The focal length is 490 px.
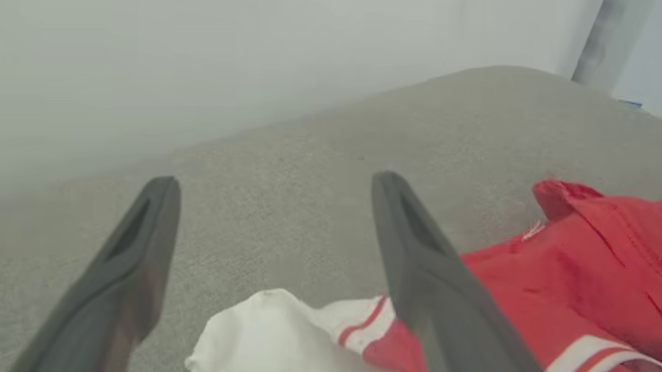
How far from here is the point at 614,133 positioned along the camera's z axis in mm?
478

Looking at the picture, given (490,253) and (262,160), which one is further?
(262,160)

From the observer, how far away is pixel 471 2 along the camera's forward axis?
0.788 meters

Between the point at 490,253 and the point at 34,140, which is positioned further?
the point at 34,140

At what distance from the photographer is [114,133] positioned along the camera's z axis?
0.535 m

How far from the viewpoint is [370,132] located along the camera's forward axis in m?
0.430

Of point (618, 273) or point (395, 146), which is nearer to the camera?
point (618, 273)

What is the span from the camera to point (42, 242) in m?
0.294

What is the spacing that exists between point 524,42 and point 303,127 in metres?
0.693

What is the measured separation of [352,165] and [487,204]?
10.4 centimetres

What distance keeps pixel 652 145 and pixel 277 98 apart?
0.424m

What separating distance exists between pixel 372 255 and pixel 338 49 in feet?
1.410

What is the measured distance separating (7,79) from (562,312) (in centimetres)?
49.0

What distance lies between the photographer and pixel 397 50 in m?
0.744

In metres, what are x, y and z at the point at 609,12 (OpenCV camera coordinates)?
(0.610, -0.381, 1.069)

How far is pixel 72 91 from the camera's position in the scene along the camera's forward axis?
48.0cm

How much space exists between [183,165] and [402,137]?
188 mm

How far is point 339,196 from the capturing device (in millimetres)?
352

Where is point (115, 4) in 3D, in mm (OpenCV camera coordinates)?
(-214, -180, 458)

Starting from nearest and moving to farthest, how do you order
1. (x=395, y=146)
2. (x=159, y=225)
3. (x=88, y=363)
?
(x=88, y=363)
(x=159, y=225)
(x=395, y=146)

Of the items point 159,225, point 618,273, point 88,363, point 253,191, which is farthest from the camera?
point 253,191

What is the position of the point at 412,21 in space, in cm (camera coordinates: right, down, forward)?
(12.3, -25.0, 73.0)

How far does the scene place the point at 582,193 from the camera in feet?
1.040
